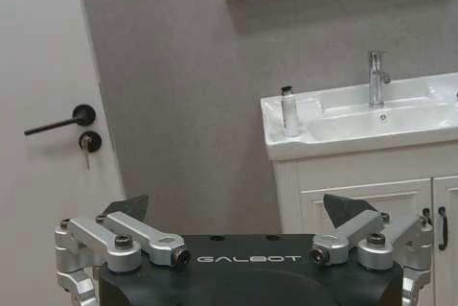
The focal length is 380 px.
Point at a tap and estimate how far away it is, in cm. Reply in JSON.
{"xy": [378, 77], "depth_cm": 126.5}
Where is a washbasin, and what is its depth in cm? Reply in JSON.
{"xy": [423, 112], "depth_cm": 124.3}
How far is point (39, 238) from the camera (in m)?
0.945
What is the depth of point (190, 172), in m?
1.507
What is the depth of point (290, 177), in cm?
98.1
